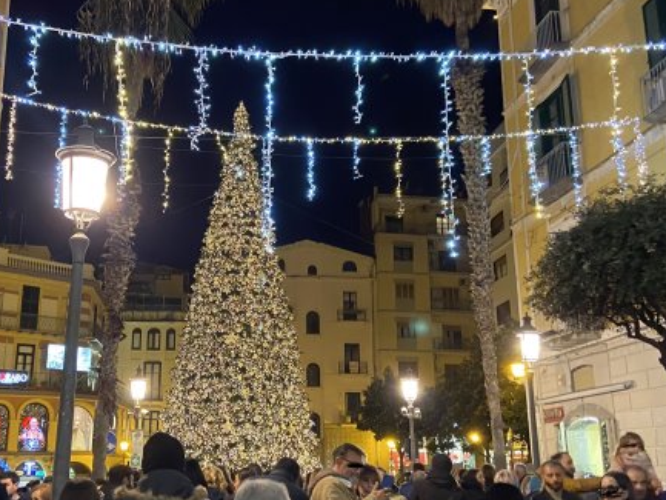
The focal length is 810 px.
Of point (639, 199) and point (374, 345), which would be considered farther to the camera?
point (374, 345)

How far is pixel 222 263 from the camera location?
90.1 feet

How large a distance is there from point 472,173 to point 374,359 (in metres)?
36.0

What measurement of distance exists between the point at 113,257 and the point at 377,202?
38656mm

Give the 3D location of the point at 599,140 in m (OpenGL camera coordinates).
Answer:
(5.76, 2.37, -18.22)

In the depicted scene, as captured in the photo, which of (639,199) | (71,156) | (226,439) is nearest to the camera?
(71,156)

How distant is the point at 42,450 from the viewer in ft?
124

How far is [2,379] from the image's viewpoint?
3691 cm

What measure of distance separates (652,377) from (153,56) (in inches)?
457

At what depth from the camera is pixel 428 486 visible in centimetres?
775

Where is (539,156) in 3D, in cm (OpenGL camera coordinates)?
(516, 236, -2091)

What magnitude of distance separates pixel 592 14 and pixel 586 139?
8.95ft

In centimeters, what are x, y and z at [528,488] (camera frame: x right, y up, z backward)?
(269, -331, -1141)

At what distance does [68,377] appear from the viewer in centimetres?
605

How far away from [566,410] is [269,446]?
10.0 m

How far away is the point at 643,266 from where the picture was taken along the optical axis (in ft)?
34.4

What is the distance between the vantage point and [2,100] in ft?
66.0

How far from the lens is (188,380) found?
1026 inches

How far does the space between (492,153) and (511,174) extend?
1166cm

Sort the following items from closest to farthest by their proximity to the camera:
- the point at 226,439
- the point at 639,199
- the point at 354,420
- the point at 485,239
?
the point at 639,199
the point at 485,239
the point at 226,439
the point at 354,420

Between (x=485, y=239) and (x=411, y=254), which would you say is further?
(x=411, y=254)

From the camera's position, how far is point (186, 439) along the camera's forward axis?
82.5ft

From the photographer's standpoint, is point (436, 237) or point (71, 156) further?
point (436, 237)
